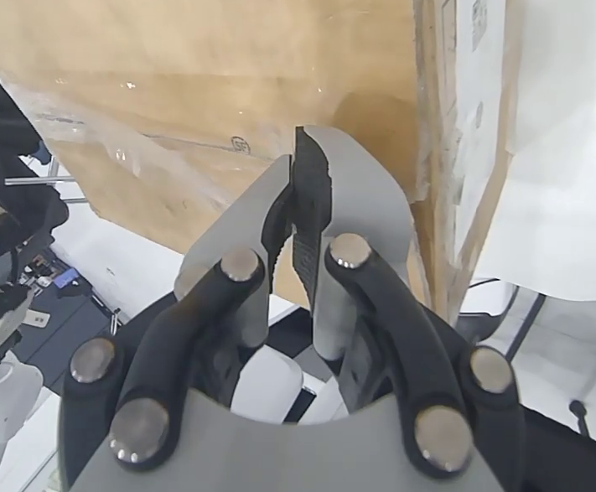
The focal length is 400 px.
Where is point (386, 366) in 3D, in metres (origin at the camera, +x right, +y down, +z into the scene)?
(0.015, 0.021, 0.074)

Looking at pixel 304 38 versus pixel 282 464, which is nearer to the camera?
pixel 282 464

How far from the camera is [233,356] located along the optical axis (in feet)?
0.285

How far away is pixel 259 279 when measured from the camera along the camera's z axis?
83 mm

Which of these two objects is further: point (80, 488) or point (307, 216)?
point (307, 216)

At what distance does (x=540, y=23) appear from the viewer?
19.7cm

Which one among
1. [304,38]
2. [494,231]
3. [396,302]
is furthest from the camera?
[494,231]

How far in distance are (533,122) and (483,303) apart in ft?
2.498

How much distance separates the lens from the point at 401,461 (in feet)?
0.203

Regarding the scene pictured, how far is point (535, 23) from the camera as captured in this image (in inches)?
7.78

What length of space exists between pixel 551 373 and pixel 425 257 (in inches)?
65.30

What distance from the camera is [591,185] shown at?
262 mm

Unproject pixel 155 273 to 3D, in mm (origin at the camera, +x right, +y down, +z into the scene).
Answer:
(-1187, 225, 3403)

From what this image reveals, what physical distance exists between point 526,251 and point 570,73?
6.85 inches

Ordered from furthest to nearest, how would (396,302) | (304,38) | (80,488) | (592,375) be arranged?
(592,375) → (304,38) → (396,302) → (80,488)

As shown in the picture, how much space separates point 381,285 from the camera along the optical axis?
0.264ft

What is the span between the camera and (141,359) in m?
0.069

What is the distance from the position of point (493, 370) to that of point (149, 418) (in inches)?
2.20

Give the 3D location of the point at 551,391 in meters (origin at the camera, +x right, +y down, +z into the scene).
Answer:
(0.935, 0.545, 1.573)

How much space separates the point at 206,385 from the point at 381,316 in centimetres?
3.3

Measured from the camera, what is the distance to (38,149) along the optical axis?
80.90 inches

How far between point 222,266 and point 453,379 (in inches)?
1.81

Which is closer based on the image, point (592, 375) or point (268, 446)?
point (268, 446)
